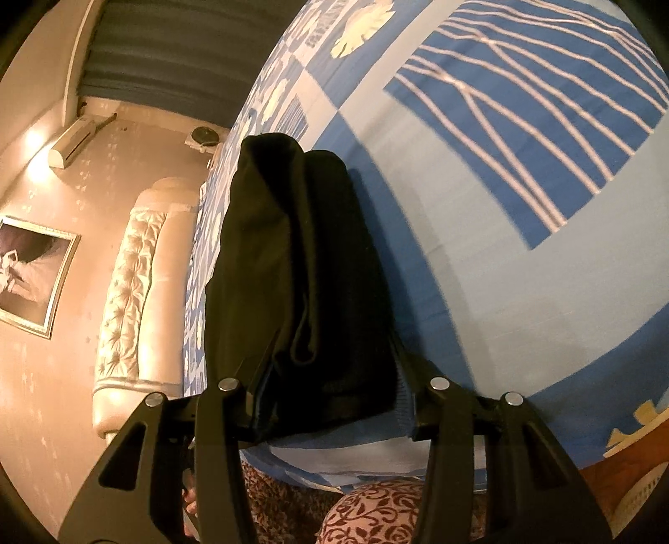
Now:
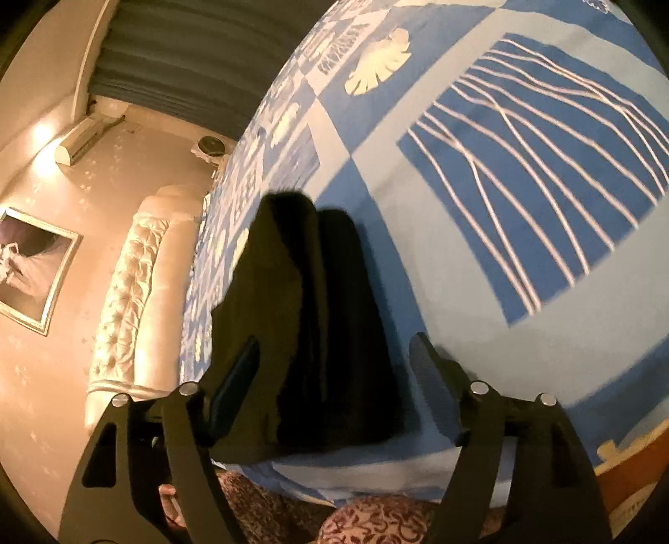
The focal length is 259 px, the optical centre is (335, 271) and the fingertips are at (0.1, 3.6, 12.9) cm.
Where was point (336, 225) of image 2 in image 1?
[324, 163]
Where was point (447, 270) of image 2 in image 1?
[450, 199]
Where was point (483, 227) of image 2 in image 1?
[485, 147]
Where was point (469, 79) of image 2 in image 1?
[454, 21]
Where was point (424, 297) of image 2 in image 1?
[427, 233]
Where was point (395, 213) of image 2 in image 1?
[388, 154]
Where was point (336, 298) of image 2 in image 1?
[326, 243]
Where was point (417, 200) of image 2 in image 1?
[409, 136]
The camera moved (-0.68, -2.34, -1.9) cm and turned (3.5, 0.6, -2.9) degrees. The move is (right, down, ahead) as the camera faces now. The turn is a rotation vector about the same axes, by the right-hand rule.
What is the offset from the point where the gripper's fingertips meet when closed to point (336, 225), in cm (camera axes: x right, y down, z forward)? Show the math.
Match in image 1: (324, 163)
Lens distortion: too large to triangulate
Depth by eye ≈ 18.7 cm
Right of the camera = (x − centre x) × depth ÷ focal length = (336 − 335) × 18.7 ÷ 259 = 0.1 cm
Down from the camera = (y − centre y) × depth ÷ focal length = (225 − 271) × 18.7 ÷ 259 = -3.3 cm
Offset = (right, down, depth) − fingertips = (0.1, -3.3, 18.7) − (0.1, 3.6, 12.9) = (0.0, -6.9, 5.8) cm
Between the fingers? no
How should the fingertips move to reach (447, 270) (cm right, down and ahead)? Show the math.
Match in image 1: (450, 199)
Lens distortion: too large to triangulate
Depth by eye ≈ 12.6 cm
Right of the camera ≈ 5.9 cm
Down from the camera ≈ -0.1 cm
Offset = (right, down, depth) − fingertips = (5.9, -0.1, 12.6) − (0.1, 3.6, 12.9) = (5.8, -3.7, -0.3) cm
Between the fingers? no
